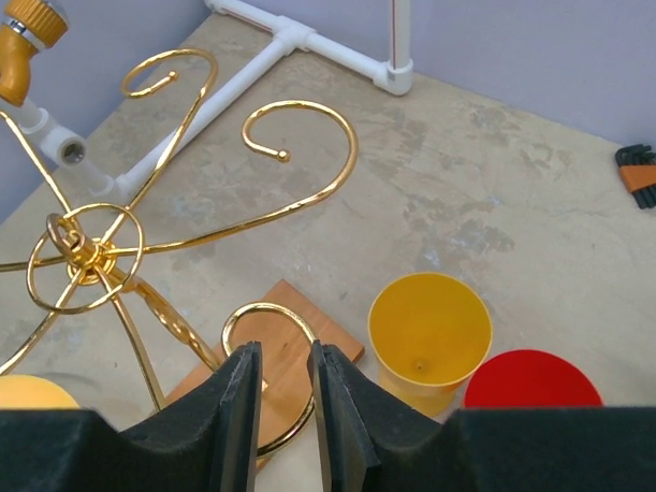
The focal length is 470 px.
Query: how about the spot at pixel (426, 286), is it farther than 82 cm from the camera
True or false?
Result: false
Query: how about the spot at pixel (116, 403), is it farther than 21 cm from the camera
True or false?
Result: true
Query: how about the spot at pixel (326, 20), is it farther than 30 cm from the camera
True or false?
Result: true
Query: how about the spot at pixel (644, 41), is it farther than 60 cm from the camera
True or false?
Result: false
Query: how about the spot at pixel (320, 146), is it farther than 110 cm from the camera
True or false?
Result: false
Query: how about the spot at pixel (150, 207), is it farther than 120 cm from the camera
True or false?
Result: false
